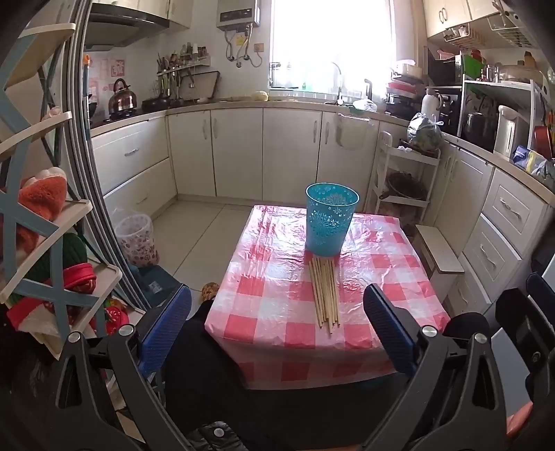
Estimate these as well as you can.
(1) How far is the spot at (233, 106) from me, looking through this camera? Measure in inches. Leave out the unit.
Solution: 48.1
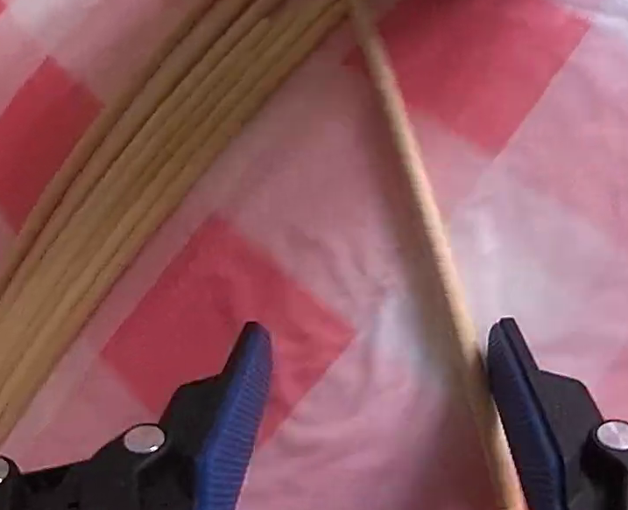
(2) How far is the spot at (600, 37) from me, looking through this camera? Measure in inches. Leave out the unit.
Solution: 5.3
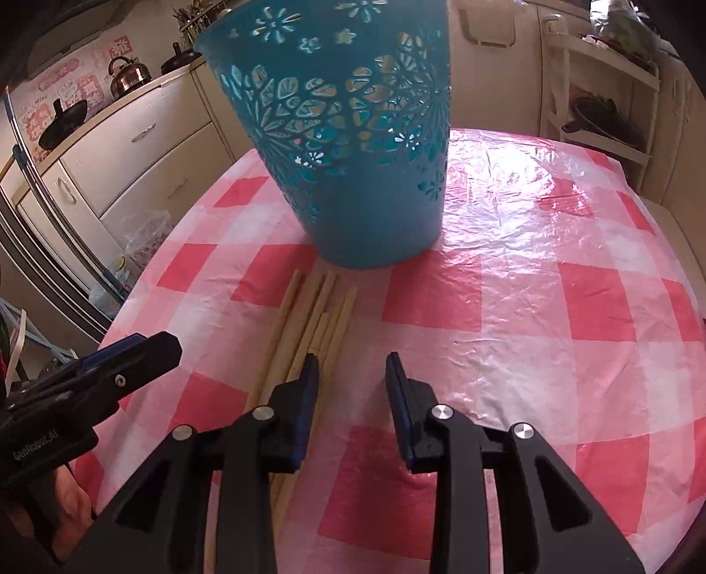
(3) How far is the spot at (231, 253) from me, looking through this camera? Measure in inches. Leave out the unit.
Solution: 8.5
